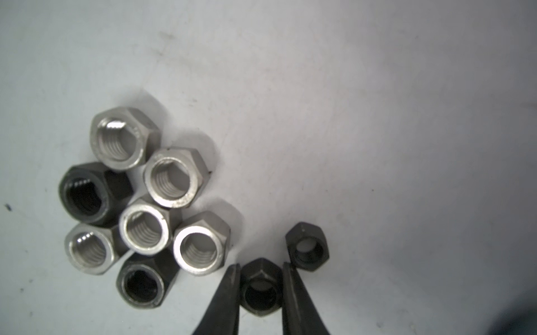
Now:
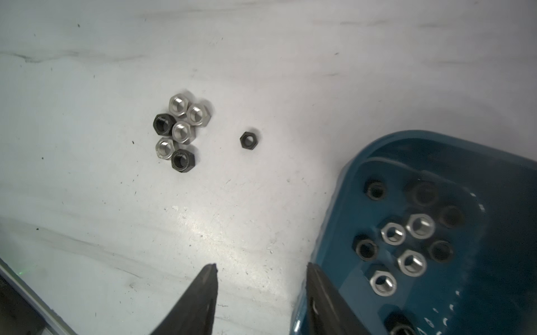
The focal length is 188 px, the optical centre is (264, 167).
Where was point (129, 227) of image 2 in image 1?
out of view
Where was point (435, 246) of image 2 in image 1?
out of view
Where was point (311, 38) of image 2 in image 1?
out of view
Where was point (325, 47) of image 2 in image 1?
out of view
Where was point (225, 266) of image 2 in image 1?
out of view
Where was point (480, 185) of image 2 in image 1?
out of view
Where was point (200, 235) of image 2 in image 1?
out of view
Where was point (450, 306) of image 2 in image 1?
out of view
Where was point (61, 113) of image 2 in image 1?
out of view
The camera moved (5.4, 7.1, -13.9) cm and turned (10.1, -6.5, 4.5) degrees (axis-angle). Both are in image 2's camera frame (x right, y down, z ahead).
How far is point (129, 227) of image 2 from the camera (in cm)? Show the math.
Match in image 1: out of view, so can't triangulate
Depth ≈ 24.2 cm
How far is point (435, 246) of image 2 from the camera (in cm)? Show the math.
Match in image 1: out of view, so can't triangulate
Depth ≈ 18.3 cm
